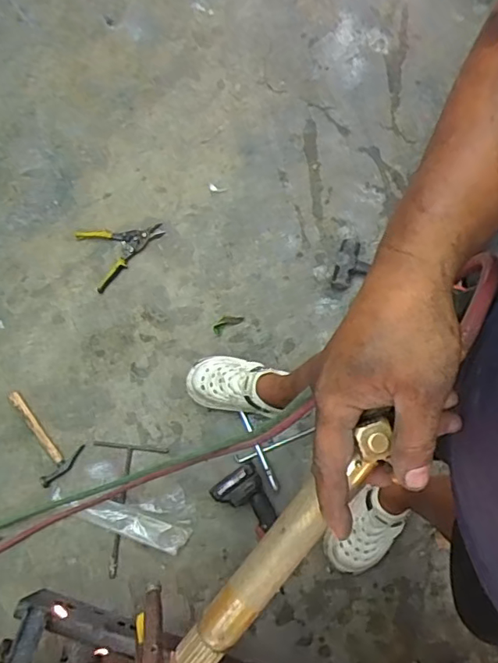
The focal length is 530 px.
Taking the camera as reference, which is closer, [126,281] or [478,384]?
[478,384]

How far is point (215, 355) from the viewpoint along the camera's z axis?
1.30m

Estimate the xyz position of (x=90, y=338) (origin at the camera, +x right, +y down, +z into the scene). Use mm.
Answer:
(-399, 17, 1320)

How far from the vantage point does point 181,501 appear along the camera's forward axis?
1.22m

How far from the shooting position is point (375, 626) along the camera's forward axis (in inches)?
45.89

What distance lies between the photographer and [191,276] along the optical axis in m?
1.36

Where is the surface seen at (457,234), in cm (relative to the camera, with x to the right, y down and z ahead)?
(12.4, -5.8, 31.3)

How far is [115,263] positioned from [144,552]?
0.70m

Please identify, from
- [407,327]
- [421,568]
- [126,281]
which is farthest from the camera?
[126,281]

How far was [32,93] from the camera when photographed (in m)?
1.45

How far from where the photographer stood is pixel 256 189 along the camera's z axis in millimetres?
1417

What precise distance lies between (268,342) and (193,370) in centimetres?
20.7

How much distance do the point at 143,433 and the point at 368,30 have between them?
134.0 centimetres

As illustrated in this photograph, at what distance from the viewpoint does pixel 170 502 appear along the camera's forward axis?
1218mm

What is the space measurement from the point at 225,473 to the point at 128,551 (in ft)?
0.92

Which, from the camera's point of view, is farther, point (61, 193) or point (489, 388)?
point (61, 193)

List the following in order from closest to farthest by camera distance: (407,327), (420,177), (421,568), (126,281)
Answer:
(407,327)
(420,177)
(421,568)
(126,281)

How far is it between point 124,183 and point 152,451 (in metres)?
0.71

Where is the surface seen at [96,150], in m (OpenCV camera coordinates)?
(-0.416, -0.493, 1.434)

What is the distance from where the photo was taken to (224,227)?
4.567 ft

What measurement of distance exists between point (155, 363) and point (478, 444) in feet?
3.45

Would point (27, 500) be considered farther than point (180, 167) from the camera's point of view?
No

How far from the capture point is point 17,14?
1487 millimetres
